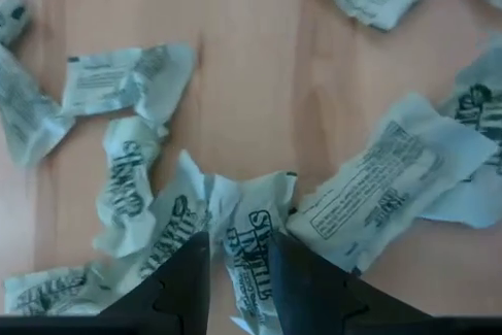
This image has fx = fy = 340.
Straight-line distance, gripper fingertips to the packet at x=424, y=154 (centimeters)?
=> That's about 6.1 centimeters.
